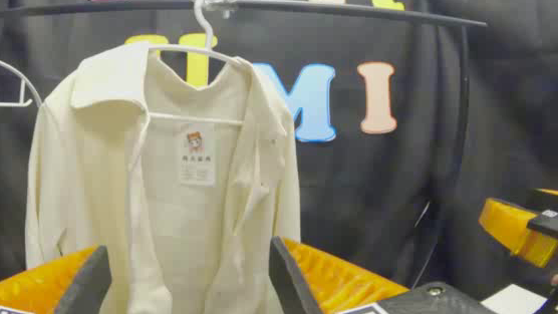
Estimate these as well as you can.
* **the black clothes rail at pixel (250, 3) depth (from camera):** 39.7 centimeters
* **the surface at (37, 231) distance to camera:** 28.2 centimeters
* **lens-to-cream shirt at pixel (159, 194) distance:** 42.5 centimeters
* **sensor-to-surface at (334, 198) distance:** 112.5 centimeters
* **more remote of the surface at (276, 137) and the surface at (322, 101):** the surface at (322, 101)
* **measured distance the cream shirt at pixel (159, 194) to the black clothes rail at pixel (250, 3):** 33.2 centimeters
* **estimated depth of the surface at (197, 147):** 43.6 centimeters
